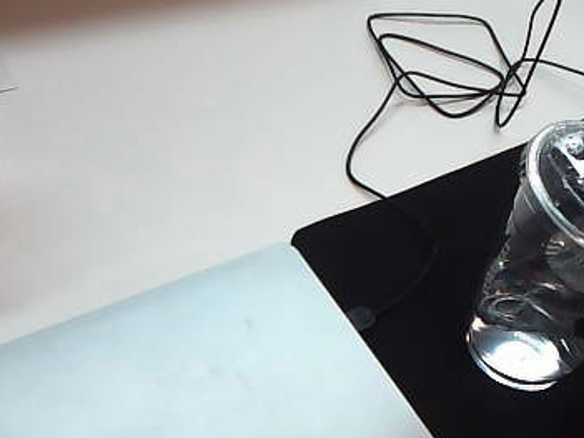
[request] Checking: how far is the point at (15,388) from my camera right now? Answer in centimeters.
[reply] 38.6 centimeters.
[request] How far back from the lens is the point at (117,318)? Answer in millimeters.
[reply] 419 millimeters.
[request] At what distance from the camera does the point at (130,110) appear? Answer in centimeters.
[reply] 55.6 centimeters.
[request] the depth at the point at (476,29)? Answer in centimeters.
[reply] 69.0 centimeters.
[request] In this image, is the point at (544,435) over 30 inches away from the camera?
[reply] No.
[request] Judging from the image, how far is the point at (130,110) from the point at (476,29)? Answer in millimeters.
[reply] 327 millimeters.
